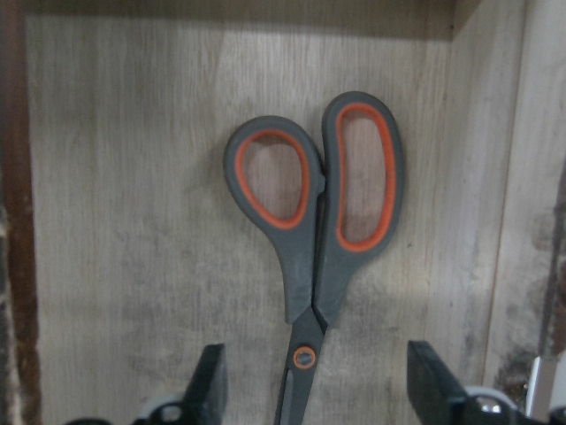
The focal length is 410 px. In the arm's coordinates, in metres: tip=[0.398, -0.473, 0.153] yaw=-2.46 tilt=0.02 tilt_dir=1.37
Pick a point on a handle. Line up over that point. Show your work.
Handle: pixel (340, 257)
Going straight down, the gripper lands at: (312, 332)
Error right in the image ≈ 0.013 m
Error up in the image ≈ 0.036 m
Image right, in the arm's axes = (cos(yaw), sin(yaw)) = (cos(-2.46), sin(-2.46)) = (-0.777, -0.630)
Image up, in the arm's axes = (-sin(yaw), cos(yaw)) = (0.630, -0.777)
Move = error right × image right + error up × image up = 0.013 × (-0.777, -0.630) + 0.036 × (0.630, -0.777) = (0.013, -0.036) m
Target = tip + move = (0.398, -0.473) + (0.013, -0.036) = (0.411, -0.509) m
Length of the move = √(0.013² + (-0.036)²) = 0.038 m
Lined up before moving (within 0.02 m)? 0.038 ≥ 0.02, so no
